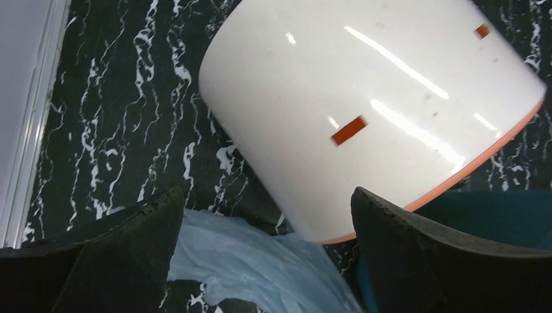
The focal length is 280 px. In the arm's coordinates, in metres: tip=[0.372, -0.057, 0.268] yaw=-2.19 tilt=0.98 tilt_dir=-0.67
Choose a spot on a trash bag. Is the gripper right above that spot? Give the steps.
Trash bag: pixel (275, 272)
Where the gripper would land: (256, 189)
Gap right in the image ~ 0.021 m
Gap up in the image ~ -0.095 m
Image right, in the arm's axes = (cos(yaw), sin(yaw)) = (cos(-2.19), sin(-2.19)) = (-0.580, -0.814)
Image up, in the arm's axes = (-sin(yaw), cos(yaw)) = (0.814, -0.580)
Move = gap right * image right + gap up * image up = 0.021 * (-0.580, -0.814) + (-0.095) * (0.814, -0.580) = (-0.090, 0.038) m
Goal = tip + move = (0.372, -0.057) + (-0.090, 0.038) = (0.282, -0.019) m
Length of the move = sqrt((-0.090)**2 + 0.038**2) = 0.098 m
Lined up (within 0.02 m)? 0.098 >= 0.02, so no
